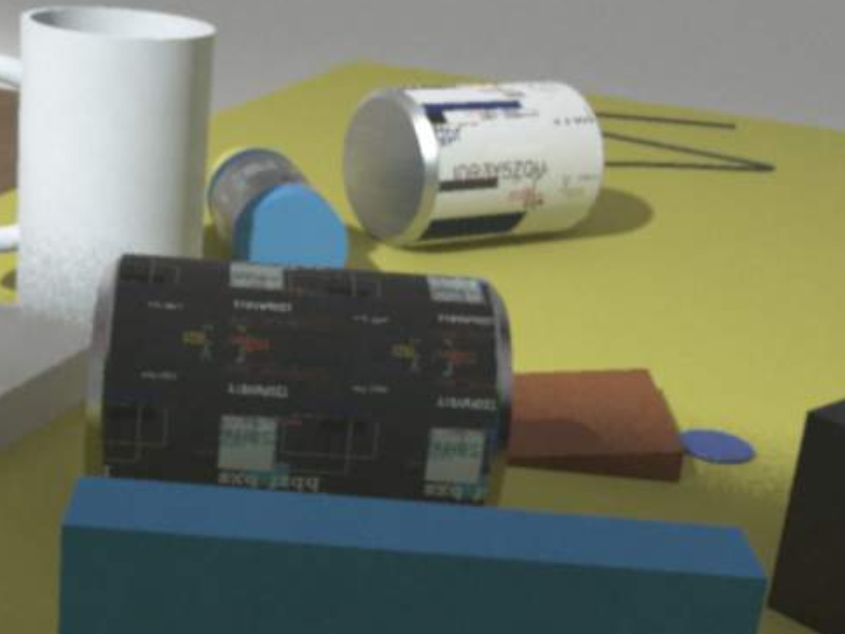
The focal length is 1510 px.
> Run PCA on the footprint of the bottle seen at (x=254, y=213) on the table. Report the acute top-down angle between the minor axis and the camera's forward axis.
roughly 73 deg
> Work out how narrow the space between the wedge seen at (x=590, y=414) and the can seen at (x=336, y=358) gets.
roughly 2.2cm
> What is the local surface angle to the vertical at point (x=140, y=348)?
roughly 38 deg
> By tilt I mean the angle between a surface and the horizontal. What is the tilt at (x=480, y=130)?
roughly 51 deg
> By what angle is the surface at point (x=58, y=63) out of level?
roughly 90 deg
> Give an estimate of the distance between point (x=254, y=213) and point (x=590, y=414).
roughly 17.0cm
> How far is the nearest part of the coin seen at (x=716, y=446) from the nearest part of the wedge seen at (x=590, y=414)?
roughly 0.5cm
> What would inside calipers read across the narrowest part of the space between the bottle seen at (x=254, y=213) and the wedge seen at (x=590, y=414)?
roughly 8.6cm
